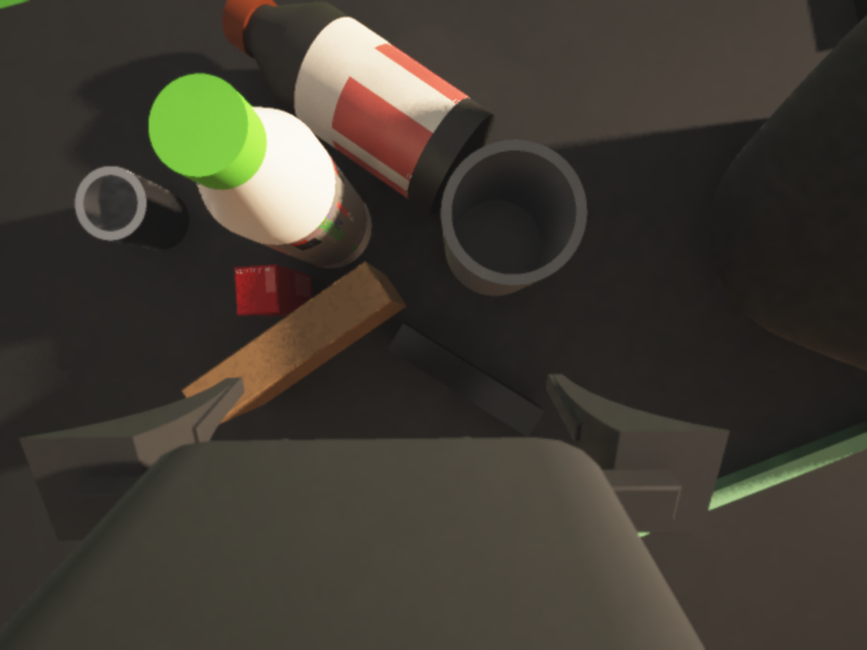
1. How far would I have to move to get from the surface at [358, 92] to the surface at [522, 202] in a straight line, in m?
about 0.103 metres
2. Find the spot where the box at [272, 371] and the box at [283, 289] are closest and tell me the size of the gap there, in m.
about 0.006 metres
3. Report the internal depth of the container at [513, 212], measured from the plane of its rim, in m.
about 0.074 metres
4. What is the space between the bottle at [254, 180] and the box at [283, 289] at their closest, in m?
about 0.007 metres
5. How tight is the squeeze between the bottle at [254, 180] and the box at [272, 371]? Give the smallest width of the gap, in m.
about 0.019 metres
